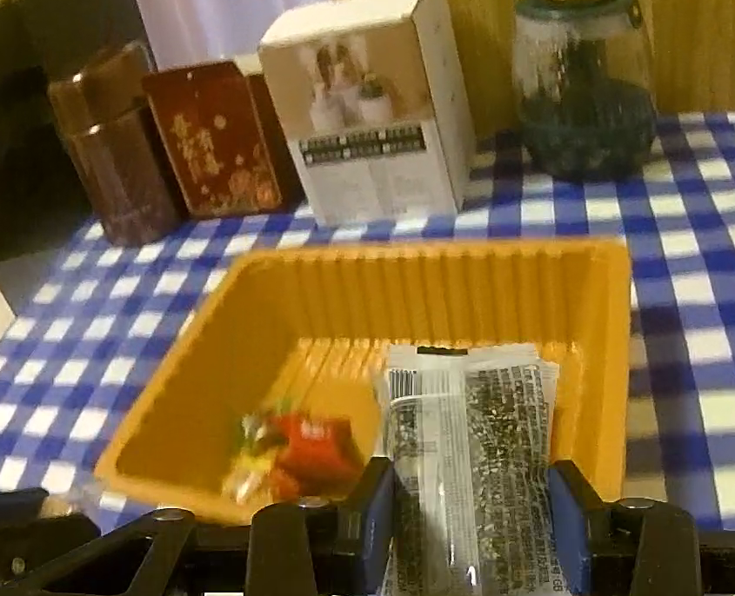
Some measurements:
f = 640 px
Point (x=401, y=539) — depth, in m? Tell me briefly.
From the viewpoint of this photo, point (x=401, y=539) is 0.13 metres away.
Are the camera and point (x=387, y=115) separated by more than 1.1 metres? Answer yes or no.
no
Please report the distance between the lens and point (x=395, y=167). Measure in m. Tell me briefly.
From the viewpoint of this photo, point (x=395, y=167) is 0.54 metres away.
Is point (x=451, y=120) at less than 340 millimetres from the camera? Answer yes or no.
no
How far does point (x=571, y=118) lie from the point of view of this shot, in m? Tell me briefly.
From where the picture was taken, point (x=571, y=118) is about 0.50 metres away.
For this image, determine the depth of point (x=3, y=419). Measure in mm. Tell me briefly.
Point (x=3, y=419) is at a depth of 489 millimetres.
